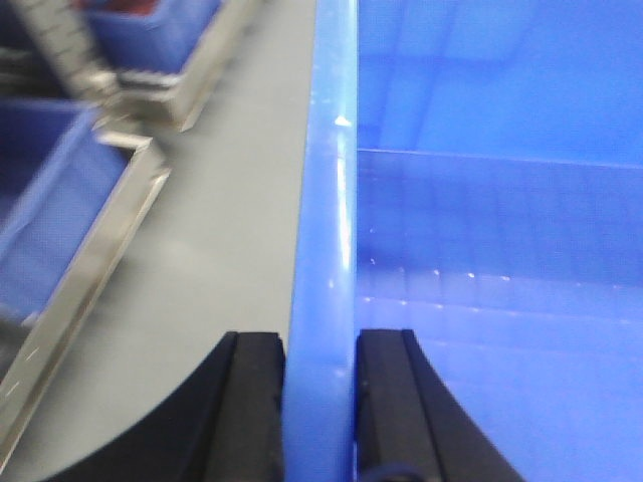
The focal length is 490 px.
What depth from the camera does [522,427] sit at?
0.845ft

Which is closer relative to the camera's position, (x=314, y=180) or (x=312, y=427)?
(x=312, y=427)

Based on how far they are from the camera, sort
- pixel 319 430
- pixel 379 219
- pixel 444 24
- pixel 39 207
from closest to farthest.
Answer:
pixel 319 430 → pixel 444 24 → pixel 379 219 → pixel 39 207

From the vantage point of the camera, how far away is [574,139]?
1.040 feet

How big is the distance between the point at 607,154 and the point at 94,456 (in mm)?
350

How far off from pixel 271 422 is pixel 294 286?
0.128 ft

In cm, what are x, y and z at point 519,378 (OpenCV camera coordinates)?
(11.3, 8.5, 27.1)

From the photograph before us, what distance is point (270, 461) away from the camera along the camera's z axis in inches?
2.95

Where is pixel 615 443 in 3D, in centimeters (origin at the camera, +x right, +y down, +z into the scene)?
(15.5, 11.3, 25.4)

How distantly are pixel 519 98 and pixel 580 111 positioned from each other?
0.135 ft

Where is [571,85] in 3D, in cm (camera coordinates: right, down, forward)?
(14.4, -7.5, 27.7)

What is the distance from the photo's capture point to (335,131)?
0.469 feet

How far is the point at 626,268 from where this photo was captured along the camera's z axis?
0.305 metres

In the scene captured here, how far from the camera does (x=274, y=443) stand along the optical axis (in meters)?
0.079

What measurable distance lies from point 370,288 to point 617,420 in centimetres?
14.3

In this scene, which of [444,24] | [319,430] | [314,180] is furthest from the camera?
[444,24]

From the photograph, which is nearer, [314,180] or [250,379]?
[250,379]

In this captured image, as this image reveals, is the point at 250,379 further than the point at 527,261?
No

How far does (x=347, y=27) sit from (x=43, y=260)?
36.75 inches

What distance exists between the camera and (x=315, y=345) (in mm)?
100

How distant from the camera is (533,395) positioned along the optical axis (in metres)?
0.267

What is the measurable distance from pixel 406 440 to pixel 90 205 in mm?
1071

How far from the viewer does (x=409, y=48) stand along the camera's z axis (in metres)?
0.261
